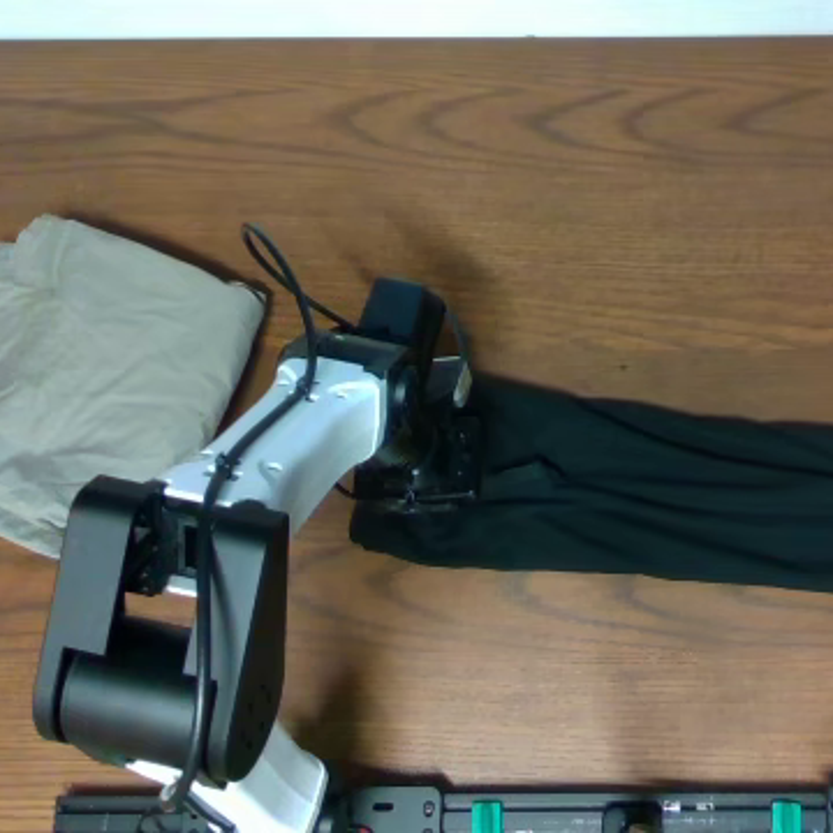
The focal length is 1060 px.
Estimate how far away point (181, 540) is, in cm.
49.3
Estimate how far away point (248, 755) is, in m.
0.489
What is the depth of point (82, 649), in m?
0.464
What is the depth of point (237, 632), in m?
0.458
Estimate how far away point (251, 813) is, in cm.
59.2
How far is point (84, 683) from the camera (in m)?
0.465
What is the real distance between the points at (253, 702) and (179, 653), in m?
0.040
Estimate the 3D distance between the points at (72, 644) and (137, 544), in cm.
5.5
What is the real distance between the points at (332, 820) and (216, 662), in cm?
28.8
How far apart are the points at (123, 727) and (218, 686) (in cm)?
4.8
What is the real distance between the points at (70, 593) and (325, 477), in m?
0.155
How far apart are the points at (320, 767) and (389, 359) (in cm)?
27.6
